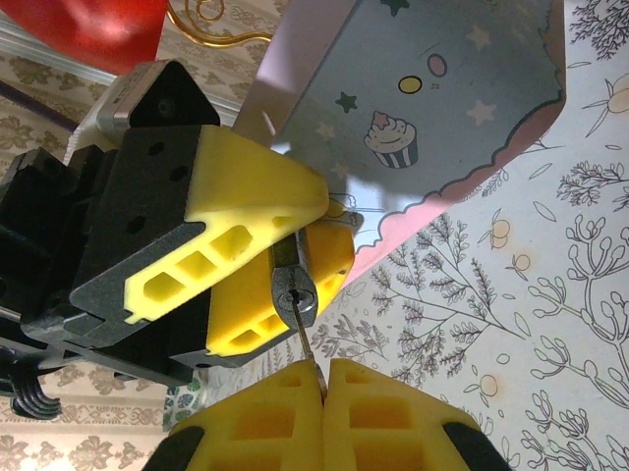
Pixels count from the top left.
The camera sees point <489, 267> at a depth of 0.178 m.
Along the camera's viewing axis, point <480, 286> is 0.181 m out.
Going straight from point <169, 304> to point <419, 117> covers 0.086 m.
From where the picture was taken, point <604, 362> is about 0.127 m away.
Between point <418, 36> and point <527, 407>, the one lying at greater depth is point <527, 407>.
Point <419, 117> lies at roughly 0.099 m from the camera.
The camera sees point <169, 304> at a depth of 0.109 m.
